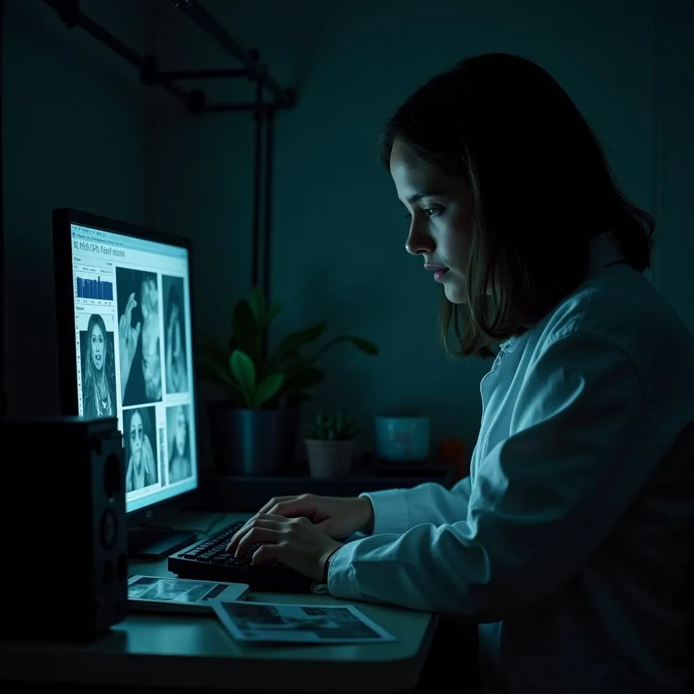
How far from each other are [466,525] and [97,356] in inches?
21.9

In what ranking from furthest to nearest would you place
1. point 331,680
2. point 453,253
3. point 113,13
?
point 113,13 > point 453,253 > point 331,680

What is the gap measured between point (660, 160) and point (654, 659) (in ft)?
3.81

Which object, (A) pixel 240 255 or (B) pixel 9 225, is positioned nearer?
(B) pixel 9 225

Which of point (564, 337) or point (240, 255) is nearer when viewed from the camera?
point (564, 337)

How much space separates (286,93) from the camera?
72.4 inches

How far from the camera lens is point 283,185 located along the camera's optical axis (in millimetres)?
1873

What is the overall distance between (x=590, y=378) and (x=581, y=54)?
112 centimetres

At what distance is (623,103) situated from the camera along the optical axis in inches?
69.2

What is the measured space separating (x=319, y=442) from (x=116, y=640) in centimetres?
80

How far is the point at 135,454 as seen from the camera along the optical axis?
49.3 inches

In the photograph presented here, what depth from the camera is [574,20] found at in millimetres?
1768

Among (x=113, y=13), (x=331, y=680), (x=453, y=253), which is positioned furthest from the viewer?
(x=113, y=13)

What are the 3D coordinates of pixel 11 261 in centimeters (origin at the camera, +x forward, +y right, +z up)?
(127, -52, 13)

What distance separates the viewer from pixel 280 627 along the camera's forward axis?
2.74 feet

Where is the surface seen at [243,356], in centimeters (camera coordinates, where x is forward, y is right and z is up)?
(159, -20, -2)

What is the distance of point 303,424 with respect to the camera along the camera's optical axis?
6.13ft

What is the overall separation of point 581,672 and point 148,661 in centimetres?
49

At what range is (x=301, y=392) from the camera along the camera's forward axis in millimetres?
1851

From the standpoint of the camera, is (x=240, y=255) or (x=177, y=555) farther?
(x=240, y=255)

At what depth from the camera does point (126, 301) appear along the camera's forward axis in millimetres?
1231

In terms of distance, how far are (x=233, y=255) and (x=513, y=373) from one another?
0.94 metres

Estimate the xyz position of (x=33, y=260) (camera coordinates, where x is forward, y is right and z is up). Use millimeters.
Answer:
(1333, -511, 141)
